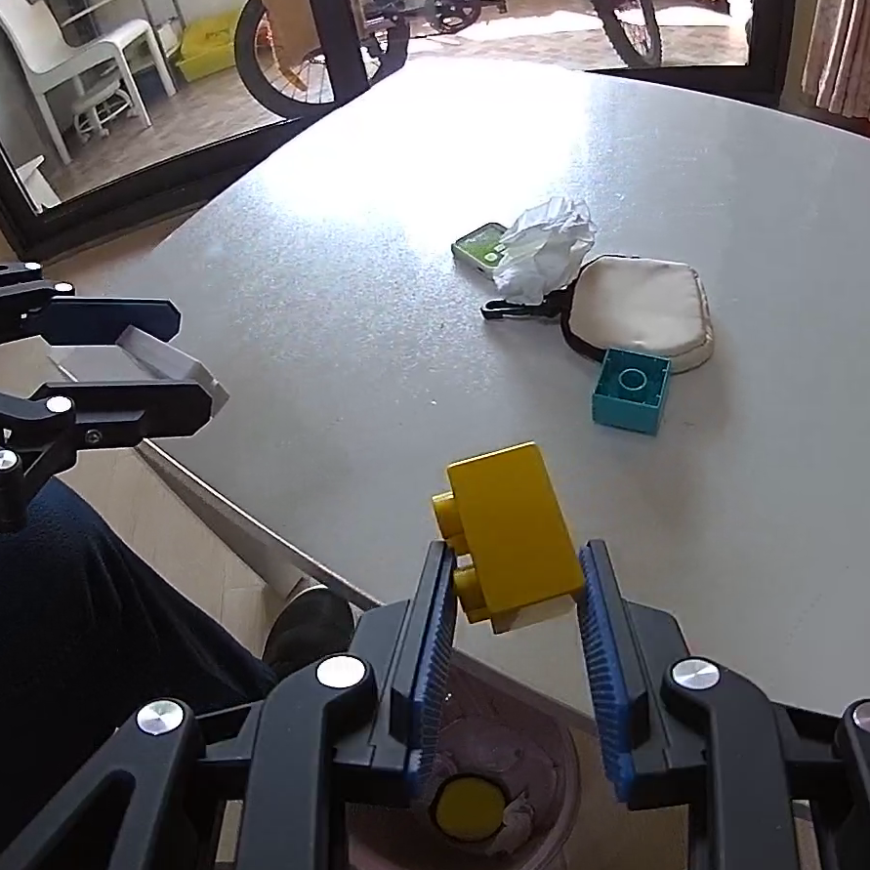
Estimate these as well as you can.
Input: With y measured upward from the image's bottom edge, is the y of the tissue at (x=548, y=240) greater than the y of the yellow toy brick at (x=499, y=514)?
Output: yes
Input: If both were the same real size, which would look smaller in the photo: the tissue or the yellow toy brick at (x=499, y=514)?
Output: the tissue
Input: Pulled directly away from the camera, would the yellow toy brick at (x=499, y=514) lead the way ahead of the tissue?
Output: no
